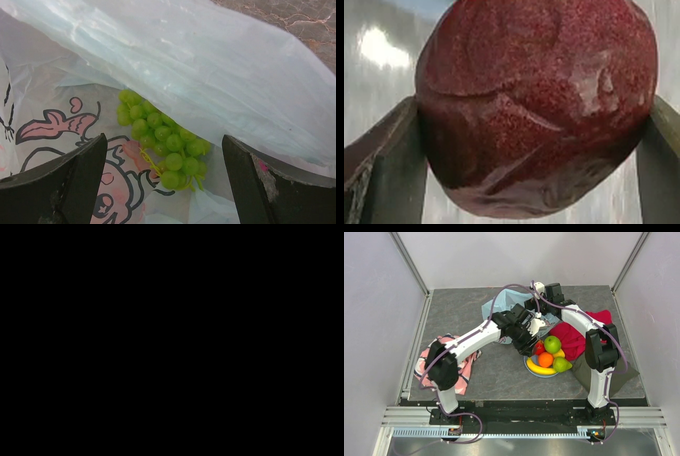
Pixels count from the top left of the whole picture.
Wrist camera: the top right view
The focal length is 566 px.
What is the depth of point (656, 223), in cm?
12.3
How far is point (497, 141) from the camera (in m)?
0.122
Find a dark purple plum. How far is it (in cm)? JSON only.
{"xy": [537, 88], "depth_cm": 12.0}
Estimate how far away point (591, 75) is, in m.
0.123
